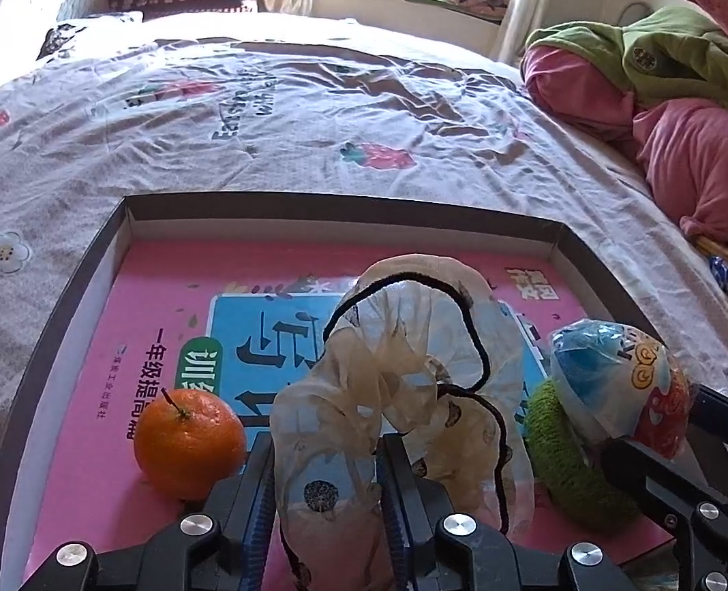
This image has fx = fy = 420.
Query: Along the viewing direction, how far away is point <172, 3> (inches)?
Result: 49.7
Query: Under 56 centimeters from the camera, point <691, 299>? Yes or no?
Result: yes
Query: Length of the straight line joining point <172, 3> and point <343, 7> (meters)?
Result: 1.281
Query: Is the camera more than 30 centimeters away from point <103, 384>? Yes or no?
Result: no
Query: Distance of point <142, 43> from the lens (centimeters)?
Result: 64.3
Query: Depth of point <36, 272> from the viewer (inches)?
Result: 7.4
